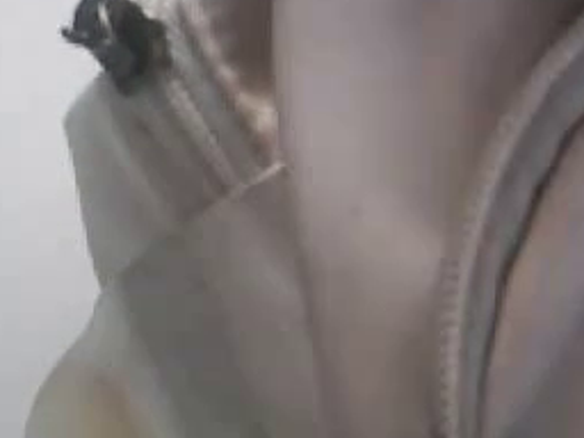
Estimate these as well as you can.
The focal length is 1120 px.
Q1. How far is the spot at (x=30, y=231) from me, looking through this camera?
A1. Approximately 296 millimetres

Q2. Measure how far the spot at (x=414, y=224) and the spot at (x=1, y=12) are from each other.
A2. Approximately 198 millimetres

Q3. How far off is the spot at (x=1, y=12) from whoever took this picture?
A3. Approximately 313 millimetres

Q4. How far back from the lens is the spot at (x=414, y=224)?
A4. Approximately 145 millimetres

Q5. Looking at this photo, would you say the spot at (x=564, y=158) is nearer to the camera than the spot at (x=69, y=211)? Yes or no?
A5. Yes

Q6. Quick one: depth of the spot at (x=436, y=206)?
A6. Approximately 146 millimetres

Q7. What is the depth value of the spot at (x=363, y=58)?
A7. Approximately 153 millimetres

